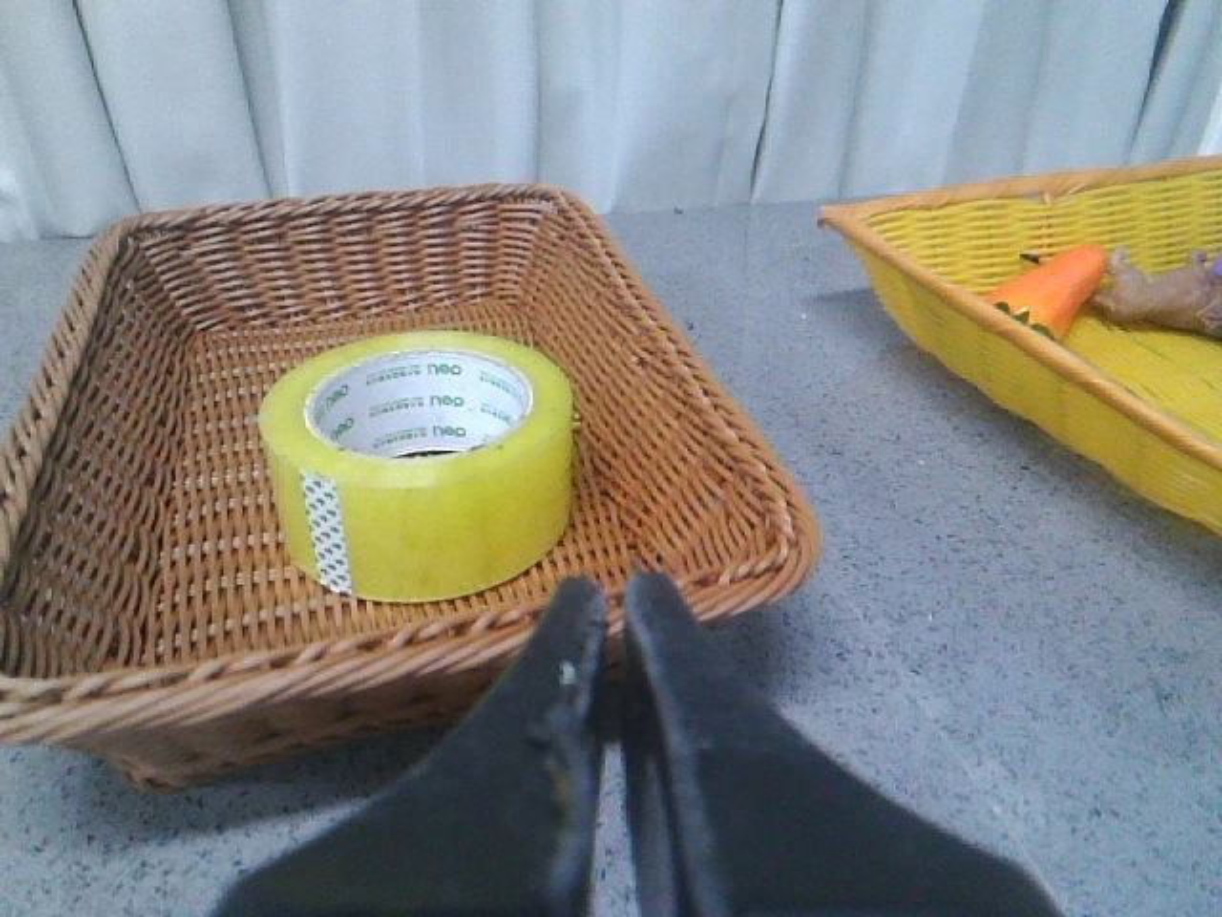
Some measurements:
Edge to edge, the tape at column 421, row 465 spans 10.3 centimeters.
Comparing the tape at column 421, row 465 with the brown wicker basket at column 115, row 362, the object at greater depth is the brown wicker basket.
